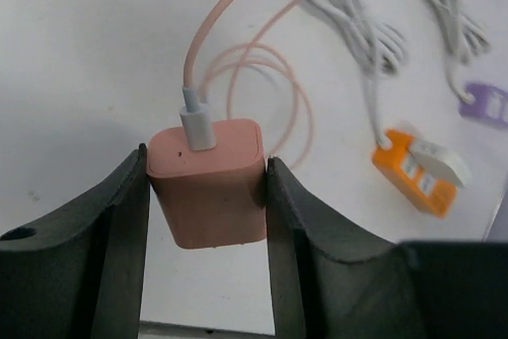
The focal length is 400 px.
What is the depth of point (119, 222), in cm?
9.5
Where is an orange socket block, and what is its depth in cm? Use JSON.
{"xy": [431, 195], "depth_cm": 50.8}
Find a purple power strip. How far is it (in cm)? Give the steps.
Location: (501, 109)
Edge pixels: (492, 124), (502, 90)
Span in the image = √((502 − 492)² + (124 − 90)²) = 35 px
Physical span ≈ 5.0 cm
Depth = focal length × physical span ÷ span in the image = 400 × 5.0 ÷ 35 = 57.1 cm
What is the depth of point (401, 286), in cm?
4.1
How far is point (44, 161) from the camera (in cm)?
28.6
